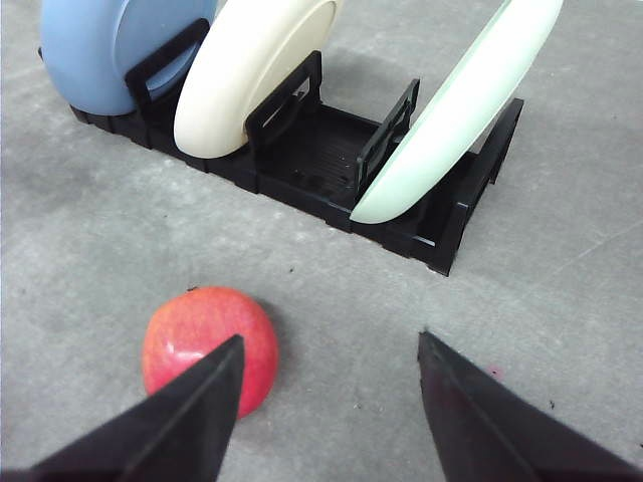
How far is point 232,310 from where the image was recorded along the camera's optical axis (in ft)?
0.84

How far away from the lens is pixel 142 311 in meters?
0.33

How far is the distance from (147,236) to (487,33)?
291mm

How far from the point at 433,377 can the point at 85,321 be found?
302mm

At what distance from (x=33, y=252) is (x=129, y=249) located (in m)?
0.08

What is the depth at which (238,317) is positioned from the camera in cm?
25.4

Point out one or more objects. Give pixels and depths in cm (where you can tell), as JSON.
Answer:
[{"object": "pomegranate", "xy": [208, 346]}, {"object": "white plate", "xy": [252, 65], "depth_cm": 29.1}]

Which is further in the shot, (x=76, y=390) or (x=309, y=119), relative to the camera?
(x=309, y=119)

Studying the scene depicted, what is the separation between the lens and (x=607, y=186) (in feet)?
1.26

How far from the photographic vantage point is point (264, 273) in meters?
0.35

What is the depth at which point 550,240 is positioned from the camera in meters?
0.35

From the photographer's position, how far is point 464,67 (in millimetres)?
215

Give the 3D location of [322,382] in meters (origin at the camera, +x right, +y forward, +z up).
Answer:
(-0.005, 0.297, -0.093)

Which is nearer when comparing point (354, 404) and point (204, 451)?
point (204, 451)

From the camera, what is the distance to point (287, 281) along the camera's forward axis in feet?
1.13

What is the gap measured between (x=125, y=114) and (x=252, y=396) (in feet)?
1.00

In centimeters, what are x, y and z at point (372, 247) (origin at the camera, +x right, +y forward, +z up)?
(3.3, 35.8, -0.6)

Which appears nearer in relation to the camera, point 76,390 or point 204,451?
point 204,451
